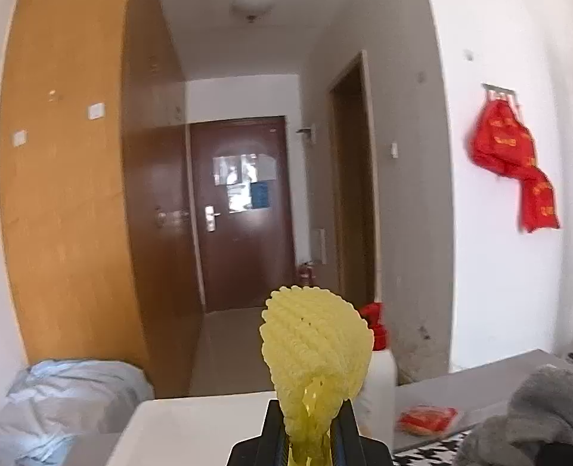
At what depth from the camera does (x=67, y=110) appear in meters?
1.22

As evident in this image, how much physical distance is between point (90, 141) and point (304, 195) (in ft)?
9.43

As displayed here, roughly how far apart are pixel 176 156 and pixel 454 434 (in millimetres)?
2894

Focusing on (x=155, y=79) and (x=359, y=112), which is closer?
(x=155, y=79)

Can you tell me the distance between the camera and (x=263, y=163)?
3882 millimetres

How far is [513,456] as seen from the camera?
0.440 ft

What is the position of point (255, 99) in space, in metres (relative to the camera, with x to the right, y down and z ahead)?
(-0.345, -1.478, 3.837)

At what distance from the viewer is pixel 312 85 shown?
3.36 meters

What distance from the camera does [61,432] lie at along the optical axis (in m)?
0.84

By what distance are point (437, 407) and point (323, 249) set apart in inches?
116.88

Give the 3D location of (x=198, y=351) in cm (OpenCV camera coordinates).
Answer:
(-71.1, 91.1, 274.3)

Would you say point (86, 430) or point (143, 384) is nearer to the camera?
point (86, 430)

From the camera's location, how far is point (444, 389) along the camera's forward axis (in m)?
0.54

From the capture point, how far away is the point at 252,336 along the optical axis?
3.00m

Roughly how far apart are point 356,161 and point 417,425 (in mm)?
2572

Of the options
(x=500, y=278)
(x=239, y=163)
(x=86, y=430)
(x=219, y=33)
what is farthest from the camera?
(x=239, y=163)

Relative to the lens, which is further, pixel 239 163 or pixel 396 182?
pixel 239 163

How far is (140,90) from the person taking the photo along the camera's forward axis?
1598mm

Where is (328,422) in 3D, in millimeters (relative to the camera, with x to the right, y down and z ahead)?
(12, 56, 97)

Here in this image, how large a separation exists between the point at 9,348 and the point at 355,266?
8.030 ft

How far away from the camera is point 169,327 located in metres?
1.88

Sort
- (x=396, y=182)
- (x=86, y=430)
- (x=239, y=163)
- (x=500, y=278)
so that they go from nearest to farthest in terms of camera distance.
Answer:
1. (x=86, y=430)
2. (x=500, y=278)
3. (x=396, y=182)
4. (x=239, y=163)

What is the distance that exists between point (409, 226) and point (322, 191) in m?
1.60
